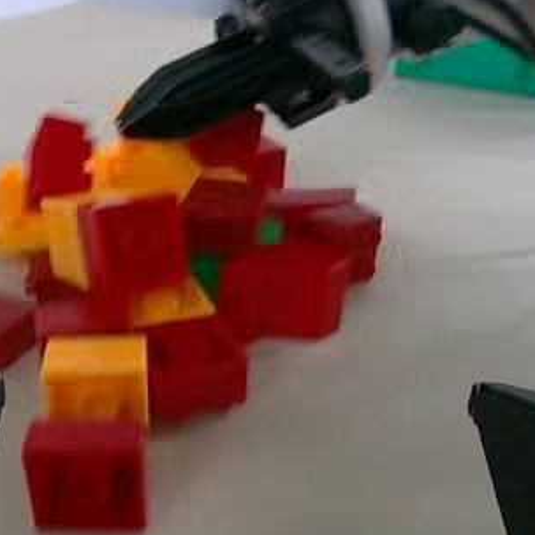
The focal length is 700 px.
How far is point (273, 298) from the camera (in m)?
0.27
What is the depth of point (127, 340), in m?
0.22
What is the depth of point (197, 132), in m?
0.29
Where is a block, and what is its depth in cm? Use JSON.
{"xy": [87, 467], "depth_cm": 17.8}
